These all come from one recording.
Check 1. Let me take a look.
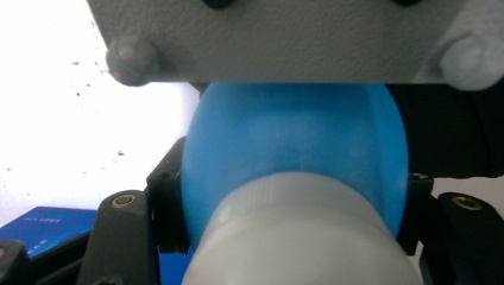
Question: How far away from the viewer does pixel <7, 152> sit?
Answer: 307 mm, roughly.

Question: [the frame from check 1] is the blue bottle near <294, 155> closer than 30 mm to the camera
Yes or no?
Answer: No.

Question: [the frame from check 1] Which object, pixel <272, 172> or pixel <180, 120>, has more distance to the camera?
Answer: Pixel <180, 120>, it's more distant.

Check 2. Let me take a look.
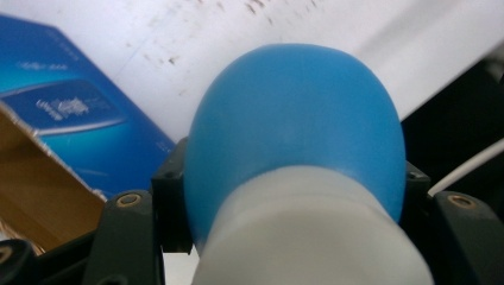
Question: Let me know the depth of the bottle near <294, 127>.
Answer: It's 76 mm away.

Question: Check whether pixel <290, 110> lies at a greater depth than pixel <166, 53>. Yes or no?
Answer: No.

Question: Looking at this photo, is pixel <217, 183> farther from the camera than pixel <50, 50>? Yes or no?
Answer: No.

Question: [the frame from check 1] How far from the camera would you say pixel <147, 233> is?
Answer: 61 mm or so.

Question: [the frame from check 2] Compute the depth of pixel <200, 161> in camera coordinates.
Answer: Somewhere near 86 mm.

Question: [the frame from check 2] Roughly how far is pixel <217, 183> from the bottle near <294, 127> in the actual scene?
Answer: Roughly 30 mm in a straight line.

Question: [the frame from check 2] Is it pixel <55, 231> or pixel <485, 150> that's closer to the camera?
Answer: Pixel <55, 231> is nearer the lens.

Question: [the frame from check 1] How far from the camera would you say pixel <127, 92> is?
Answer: That's 267 mm.

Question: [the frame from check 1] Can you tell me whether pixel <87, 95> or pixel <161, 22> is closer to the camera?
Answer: It looks like pixel <161, 22> is nearer.

